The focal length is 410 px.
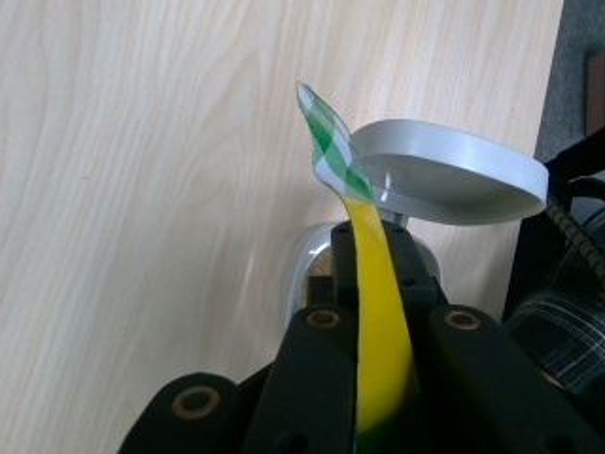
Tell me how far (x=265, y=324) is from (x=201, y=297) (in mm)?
47

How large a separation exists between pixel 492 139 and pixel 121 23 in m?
0.285

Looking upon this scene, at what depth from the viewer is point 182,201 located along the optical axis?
284mm

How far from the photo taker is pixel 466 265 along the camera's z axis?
313mm

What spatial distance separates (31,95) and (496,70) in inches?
13.30

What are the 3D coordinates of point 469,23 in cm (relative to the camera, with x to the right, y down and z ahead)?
(13.5, -16.4, 32.1)

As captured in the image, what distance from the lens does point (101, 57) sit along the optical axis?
280 millimetres

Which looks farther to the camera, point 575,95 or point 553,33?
point 575,95

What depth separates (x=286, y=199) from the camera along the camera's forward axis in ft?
0.966

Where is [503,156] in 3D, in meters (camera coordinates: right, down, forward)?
(0.062, -0.022, 0.121)

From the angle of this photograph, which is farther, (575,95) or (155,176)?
(575,95)

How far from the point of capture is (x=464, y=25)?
0.320 meters

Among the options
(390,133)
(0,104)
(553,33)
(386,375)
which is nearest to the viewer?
(386,375)

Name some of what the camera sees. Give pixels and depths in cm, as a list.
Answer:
- thin yellow strip (375, 313): 7.4 cm

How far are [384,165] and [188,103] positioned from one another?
0.186 meters

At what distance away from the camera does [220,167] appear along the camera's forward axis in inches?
11.36

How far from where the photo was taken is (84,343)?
0.272 m

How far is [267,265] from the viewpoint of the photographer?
291mm
